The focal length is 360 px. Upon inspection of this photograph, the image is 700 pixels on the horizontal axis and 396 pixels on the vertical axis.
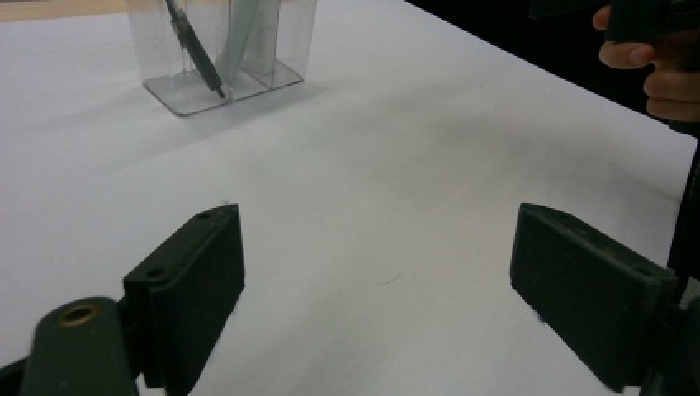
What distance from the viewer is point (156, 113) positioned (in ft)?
0.844

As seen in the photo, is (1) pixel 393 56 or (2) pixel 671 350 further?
(1) pixel 393 56

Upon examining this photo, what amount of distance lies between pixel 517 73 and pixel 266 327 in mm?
474

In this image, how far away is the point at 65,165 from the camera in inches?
8.09

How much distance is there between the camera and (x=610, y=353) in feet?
0.226

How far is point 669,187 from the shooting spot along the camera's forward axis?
1.137 ft

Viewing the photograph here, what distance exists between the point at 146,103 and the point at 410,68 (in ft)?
0.914

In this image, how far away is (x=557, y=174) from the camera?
31.9cm

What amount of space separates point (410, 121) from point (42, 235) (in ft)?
0.892

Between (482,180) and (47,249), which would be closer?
(47,249)

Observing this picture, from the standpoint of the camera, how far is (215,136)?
25.3 centimetres

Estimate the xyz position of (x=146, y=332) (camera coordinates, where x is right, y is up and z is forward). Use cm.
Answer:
(-3.7, -2.4, 6.4)

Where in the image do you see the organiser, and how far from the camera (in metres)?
[223,53], 0.251 metres

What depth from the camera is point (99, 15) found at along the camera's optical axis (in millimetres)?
342

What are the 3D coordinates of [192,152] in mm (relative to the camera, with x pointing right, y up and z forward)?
(-104, 30, 237)

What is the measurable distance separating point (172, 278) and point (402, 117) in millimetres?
291

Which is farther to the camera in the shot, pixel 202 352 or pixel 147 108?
pixel 147 108

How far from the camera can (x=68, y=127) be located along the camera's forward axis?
22.7cm
